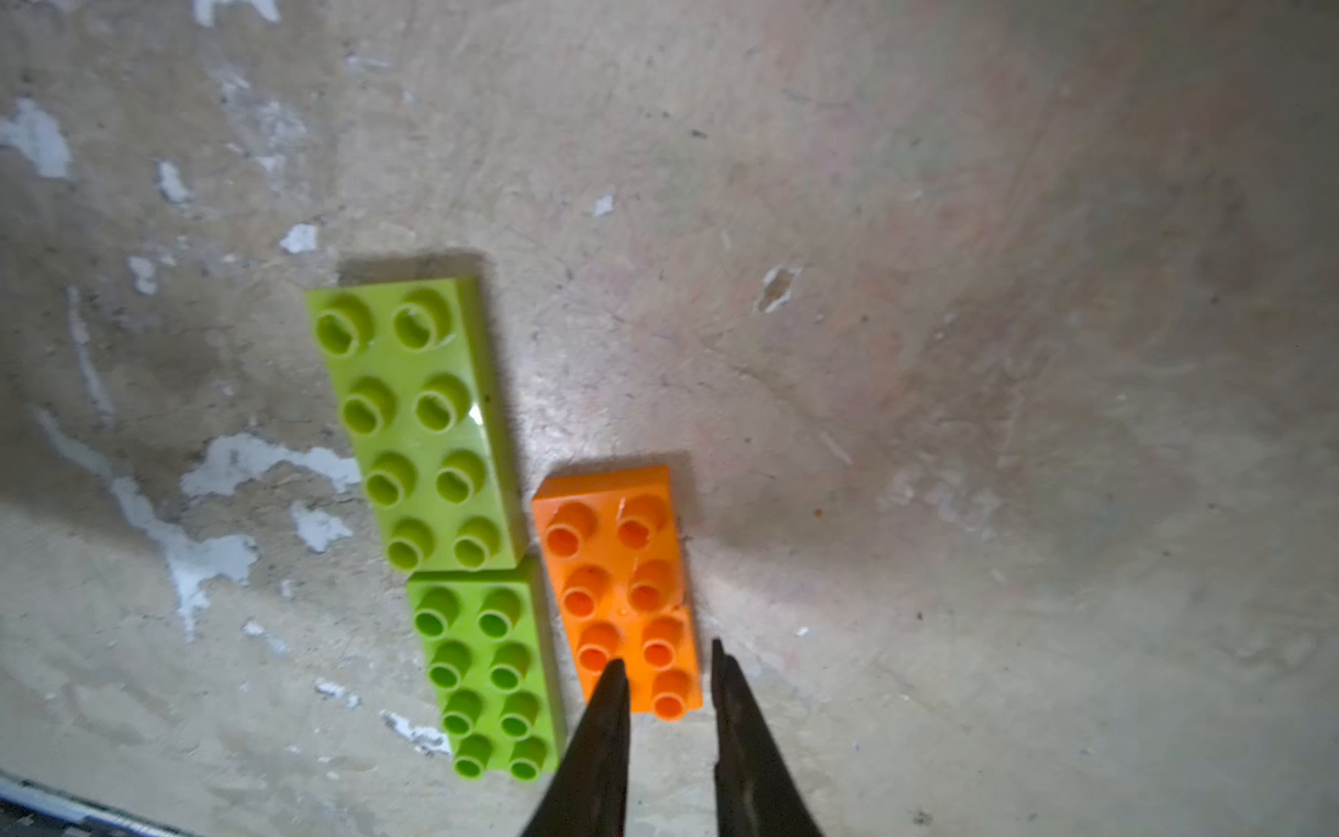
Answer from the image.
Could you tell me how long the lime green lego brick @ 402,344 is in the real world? 6.3 centimeters
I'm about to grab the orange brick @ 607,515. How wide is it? 3.0 centimeters
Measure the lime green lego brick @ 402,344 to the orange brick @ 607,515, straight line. 5.3 centimeters
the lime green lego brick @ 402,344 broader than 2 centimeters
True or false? true
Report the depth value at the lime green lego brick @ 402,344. 9.2 centimeters
